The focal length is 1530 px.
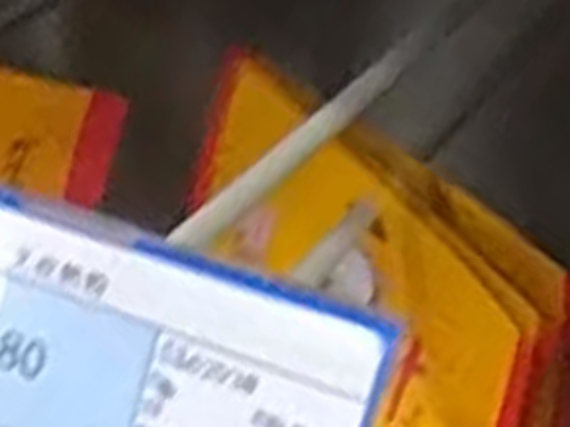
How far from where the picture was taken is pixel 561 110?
54.4 cm

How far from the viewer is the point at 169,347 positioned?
0.22 m

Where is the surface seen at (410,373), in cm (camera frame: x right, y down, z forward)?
(2.7, 3.5, 34.5)

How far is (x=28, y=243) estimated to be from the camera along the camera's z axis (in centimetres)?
23.1

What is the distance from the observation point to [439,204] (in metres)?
0.35

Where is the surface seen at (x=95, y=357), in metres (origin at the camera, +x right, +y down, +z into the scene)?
(-0.028, 0.022, 0.228)

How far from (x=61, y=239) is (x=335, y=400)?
0.157 feet

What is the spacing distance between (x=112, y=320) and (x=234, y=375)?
0.81 inches

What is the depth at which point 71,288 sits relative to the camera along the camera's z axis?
0.752ft

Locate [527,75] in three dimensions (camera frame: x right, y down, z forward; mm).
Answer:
(81, -46, 541)

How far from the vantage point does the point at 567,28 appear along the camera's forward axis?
0.53 meters

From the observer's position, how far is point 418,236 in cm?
33.3

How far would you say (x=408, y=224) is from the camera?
13.17 inches

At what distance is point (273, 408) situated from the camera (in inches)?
8.67
